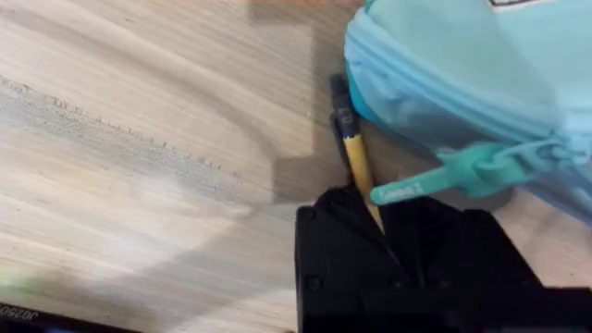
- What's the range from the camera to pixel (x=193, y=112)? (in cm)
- 17.2 centimeters
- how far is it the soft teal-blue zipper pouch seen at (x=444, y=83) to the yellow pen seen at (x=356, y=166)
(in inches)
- 3.8 inches
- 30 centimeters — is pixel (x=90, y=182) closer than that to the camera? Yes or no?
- Yes
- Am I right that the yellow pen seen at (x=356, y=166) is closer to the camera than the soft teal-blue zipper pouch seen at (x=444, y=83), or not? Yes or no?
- No
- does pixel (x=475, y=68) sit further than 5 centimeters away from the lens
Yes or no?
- Yes
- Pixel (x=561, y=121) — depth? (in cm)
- 8.9 centimeters
